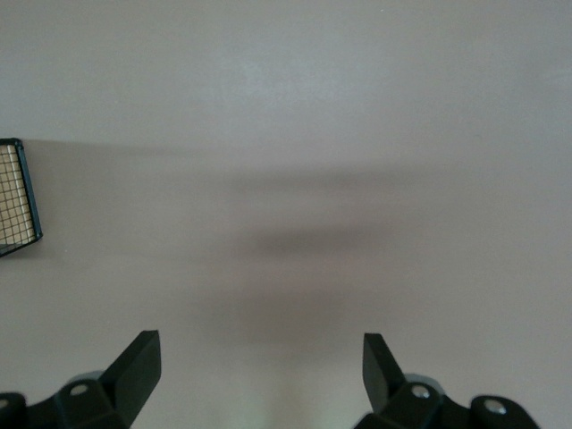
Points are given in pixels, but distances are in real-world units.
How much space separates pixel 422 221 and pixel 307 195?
0.18m

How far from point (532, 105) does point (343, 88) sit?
0.27 meters

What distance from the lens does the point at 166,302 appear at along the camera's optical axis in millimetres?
574

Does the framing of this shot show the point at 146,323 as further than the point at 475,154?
Yes

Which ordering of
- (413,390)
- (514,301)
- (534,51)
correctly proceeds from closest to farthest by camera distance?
(413,390) < (534,51) < (514,301)

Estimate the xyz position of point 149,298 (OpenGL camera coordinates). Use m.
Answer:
(-0.230, -0.138, -0.573)

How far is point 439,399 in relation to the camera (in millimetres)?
101

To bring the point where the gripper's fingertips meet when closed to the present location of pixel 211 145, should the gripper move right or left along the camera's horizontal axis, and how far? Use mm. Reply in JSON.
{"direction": "left", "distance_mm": 102}

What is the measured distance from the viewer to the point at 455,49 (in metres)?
0.47

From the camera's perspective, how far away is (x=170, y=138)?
1.656 feet

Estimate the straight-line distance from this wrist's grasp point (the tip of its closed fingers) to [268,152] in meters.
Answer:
0.38

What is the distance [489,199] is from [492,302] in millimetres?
176

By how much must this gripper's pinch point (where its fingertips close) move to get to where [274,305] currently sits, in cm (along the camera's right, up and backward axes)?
(-1.1, -8.8, -40.8)

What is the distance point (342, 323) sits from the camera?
1.899ft

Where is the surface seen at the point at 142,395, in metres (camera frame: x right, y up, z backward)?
(-0.055, -0.068, -0.130)

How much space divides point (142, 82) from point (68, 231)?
0.861 feet

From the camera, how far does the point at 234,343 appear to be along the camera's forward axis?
0.59m

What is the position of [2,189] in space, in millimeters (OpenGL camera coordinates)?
(-410, 37, -491)

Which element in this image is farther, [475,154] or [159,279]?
[159,279]

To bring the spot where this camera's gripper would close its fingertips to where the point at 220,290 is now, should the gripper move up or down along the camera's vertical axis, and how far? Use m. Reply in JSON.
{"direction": "down", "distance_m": 0.062}

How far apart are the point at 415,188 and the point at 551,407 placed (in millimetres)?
489

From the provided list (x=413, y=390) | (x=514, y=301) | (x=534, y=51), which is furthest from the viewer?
(x=514, y=301)

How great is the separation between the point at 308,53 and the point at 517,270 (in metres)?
0.47

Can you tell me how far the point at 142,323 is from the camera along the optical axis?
0.58 meters

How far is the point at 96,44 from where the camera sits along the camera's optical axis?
0.47 meters

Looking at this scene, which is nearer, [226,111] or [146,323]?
[226,111]

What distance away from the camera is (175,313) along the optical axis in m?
0.58
